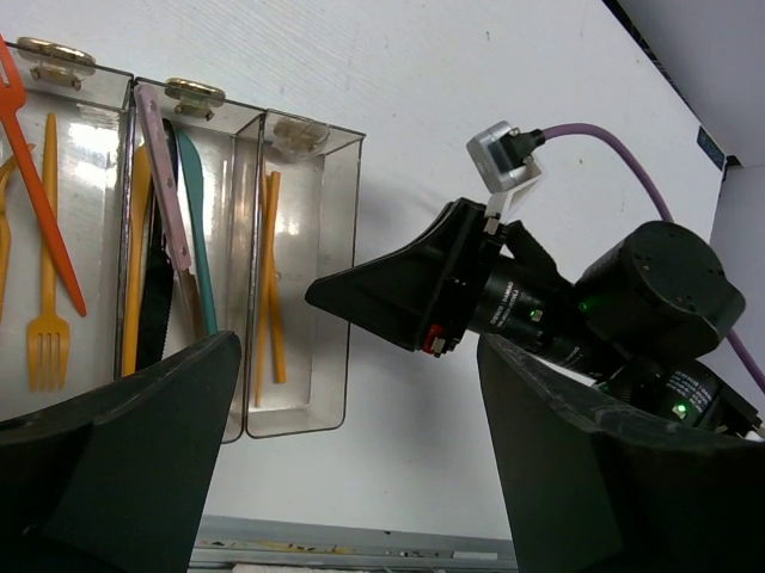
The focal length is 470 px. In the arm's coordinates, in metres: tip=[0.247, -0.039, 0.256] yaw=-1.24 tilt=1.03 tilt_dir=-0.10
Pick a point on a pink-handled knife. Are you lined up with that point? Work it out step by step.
Pink-handled knife: at (161, 167)
Going straight down, the gripper lands at: (182, 314)
Gap right in the picture: about -0.026 m
Gap up in the picture: about 0.094 m
Picture right, in the arm's axes = (cos(yaw), sin(yaw)) = (cos(-1.24), sin(-1.24)) = (0.325, -0.946)
Picture up, in the arm's axes = (-sin(yaw), cos(yaw)) = (0.946, 0.325)
Move = gap right * picture right + gap up * picture up = -0.026 * (0.325, -0.946) + 0.094 * (0.946, 0.325) = (0.080, 0.055) m
Target = tip + move = (0.247, -0.039) + (0.080, 0.055) = (0.327, 0.016) m
Distance to move = sqrt(0.080^2 + 0.055^2) = 0.097 m
Lined up (within 0.02 m)? 0.097 >= 0.02, so no
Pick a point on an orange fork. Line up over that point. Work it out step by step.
Orange fork: at (48, 346)
Going straight down, the gripper lands at: (182, 314)
Gap right in the picture: about -0.085 m
Gap up in the picture: about -0.019 m
Picture right, in the arm's axes = (cos(yaw), sin(yaw)) = (cos(-1.24), sin(-1.24)) = (0.325, -0.946)
Picture up, in the arm's axes = (-sin(yaw), cos(yaw)) = (0.946, 0.325)
Move = gap right * picture right + gap up * picture up = -0.085 * (0.325, -0.946) + (-0.019) * (0.946, 0.325) = (-0.046, 0.074) m
Target = tip + move = (0.247, -0.039) + (-0.046, 0.074) = (0.201, 0.035) m
Distance to move = sqrt((-0.046)^2 + 0.074^2) = 0.087 m
Already lined up (within 0.02 m)? 0.087 >= 0.02, so no
